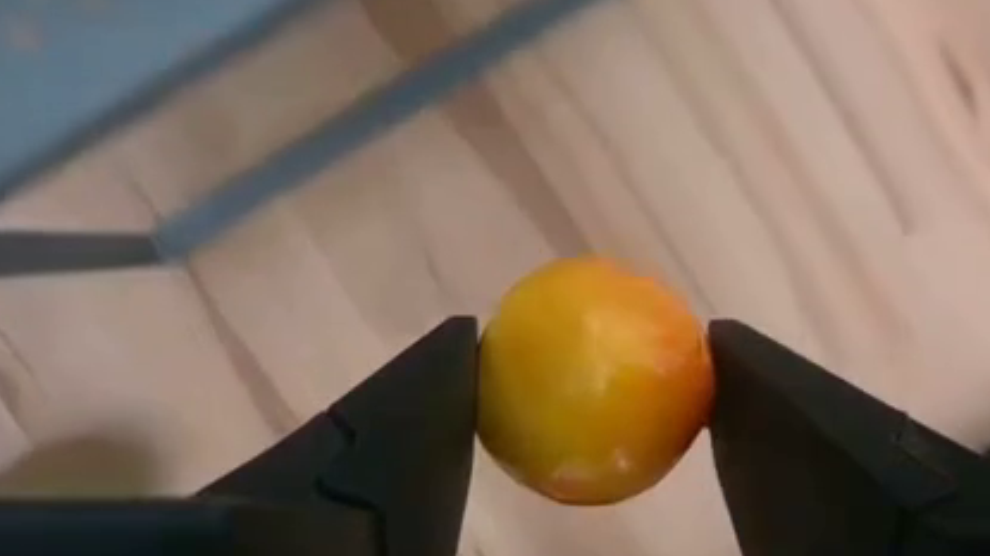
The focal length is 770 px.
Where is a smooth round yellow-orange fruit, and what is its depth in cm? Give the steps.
Location: (595, 375)
Opposite edges: (519, 480), (659, 284)
Apparent size = sqrt((659 - 519)**2 + (480 - 284)**2) = 241 px
True size ~ 3.1 cm
Depth = focal length * true size / apparent size = 770 * 3.1 / 241 = 9.9 cm
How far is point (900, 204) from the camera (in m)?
0.315
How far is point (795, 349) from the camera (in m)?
0.313
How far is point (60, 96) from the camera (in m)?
0.156
